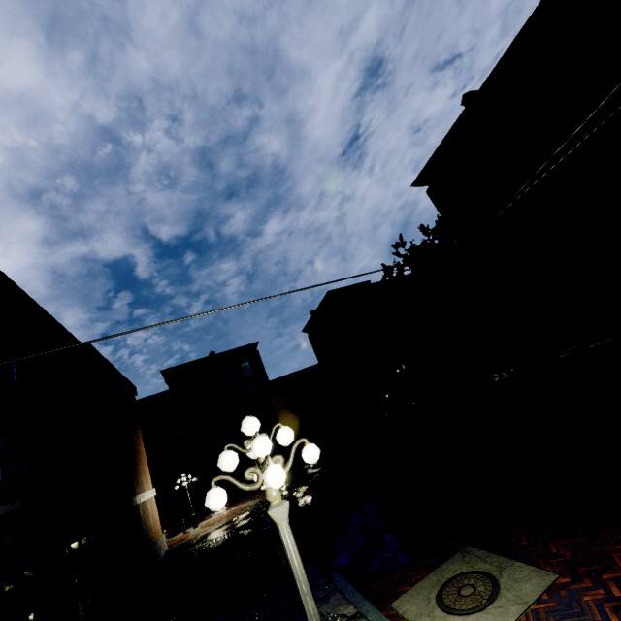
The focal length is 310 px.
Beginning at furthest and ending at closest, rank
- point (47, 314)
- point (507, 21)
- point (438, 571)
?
point (507, 21) > point (47, 314) > point (438, 571)

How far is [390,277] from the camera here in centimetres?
1708

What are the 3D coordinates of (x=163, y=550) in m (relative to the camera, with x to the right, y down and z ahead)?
(-8.52, 13.92, 18.00)

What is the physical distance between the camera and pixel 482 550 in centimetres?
607

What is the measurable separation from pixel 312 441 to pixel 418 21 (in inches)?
3811

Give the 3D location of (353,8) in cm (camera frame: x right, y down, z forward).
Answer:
(1108, -7757, 7969)

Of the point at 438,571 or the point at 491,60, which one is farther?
the point at 491,60

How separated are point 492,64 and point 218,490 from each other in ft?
326

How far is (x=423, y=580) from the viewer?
5.95 metres

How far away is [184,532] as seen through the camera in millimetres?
21406

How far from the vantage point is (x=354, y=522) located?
10445 millimetres

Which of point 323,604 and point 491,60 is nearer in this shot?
point 323,604

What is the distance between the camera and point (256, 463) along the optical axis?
448cm

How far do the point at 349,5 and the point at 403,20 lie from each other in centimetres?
1489

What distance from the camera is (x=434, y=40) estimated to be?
7544cm

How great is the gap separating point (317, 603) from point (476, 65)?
100 metres

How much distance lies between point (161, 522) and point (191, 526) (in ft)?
21.5

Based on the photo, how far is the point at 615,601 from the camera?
13.1 feet

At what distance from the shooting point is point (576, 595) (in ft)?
14.1

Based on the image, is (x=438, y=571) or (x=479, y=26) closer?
(x=438, y=571)

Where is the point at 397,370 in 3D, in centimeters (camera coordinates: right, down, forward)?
(728, 500, 2603)

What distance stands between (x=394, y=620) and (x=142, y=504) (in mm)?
16305

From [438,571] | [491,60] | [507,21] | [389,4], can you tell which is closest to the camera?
[438,571]
